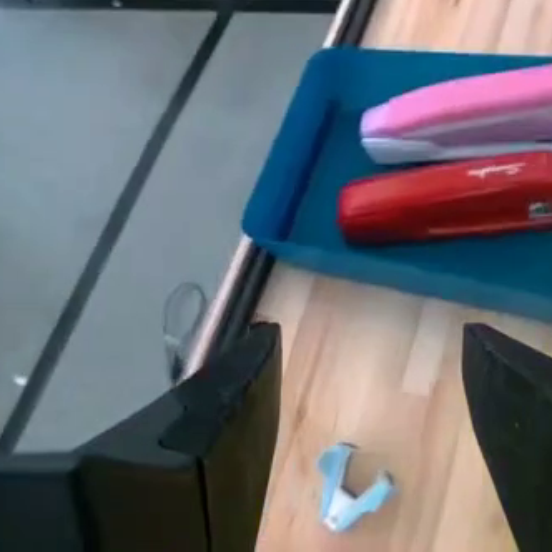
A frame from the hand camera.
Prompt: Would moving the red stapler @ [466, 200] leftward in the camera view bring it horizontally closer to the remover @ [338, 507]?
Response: yes

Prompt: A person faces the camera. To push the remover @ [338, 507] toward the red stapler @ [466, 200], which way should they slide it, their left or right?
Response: left

